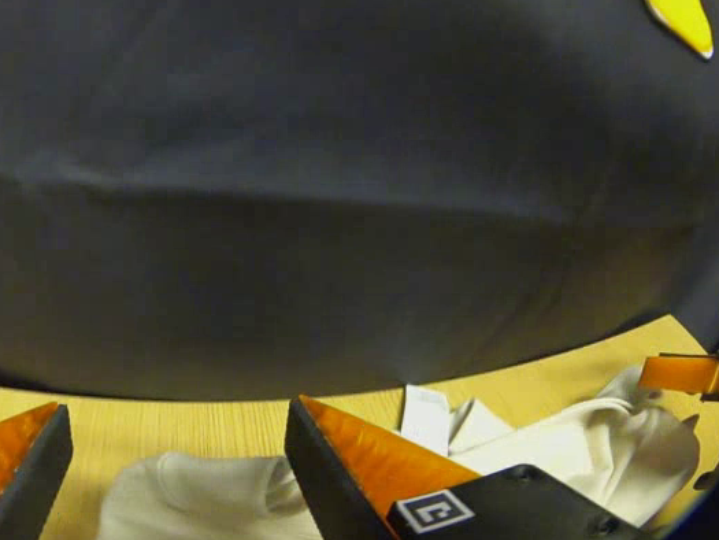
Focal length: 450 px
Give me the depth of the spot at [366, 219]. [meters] 0.224 m
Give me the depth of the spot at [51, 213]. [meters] 0.163 m
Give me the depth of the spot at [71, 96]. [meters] 0.139 m
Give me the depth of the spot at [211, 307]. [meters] 0.225 m
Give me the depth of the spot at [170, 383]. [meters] 0.253 m
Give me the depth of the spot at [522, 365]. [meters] 0.390 m
